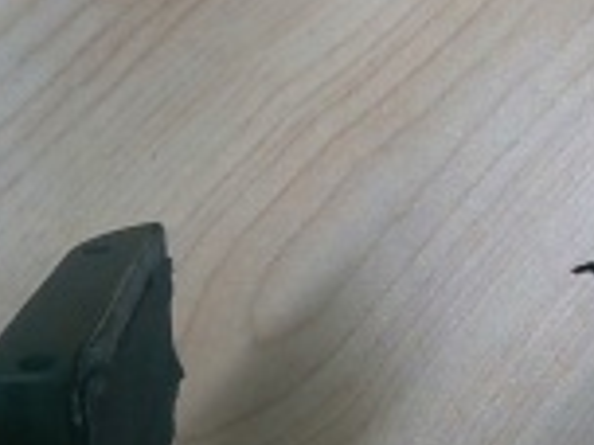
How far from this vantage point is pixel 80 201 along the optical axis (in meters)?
0.15

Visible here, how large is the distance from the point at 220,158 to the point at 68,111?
0.088 ft

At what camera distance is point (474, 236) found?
0.15 m

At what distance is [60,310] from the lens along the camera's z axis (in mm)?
86

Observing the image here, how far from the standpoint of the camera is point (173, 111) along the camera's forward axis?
0.495ft

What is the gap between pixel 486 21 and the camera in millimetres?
161

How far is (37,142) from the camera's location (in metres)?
0.15

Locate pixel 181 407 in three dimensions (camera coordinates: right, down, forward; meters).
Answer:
(-0.020, 0.032, 0.144)

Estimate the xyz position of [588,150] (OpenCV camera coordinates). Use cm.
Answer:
(5.5, -1.3, 16.0)

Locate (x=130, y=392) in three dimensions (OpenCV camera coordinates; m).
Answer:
(-0.017, 0.017, 0.086)

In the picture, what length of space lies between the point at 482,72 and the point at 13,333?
0.347ft

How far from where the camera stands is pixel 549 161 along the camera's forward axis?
15.8 cm

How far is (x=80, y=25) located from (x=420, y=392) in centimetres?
8.7

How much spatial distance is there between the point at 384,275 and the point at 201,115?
0.140 feet

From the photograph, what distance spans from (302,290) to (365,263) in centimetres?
1.2

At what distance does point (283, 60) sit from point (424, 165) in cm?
3.1

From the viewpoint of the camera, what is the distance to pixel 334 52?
156 millimetres

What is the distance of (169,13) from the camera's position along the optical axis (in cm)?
15.3
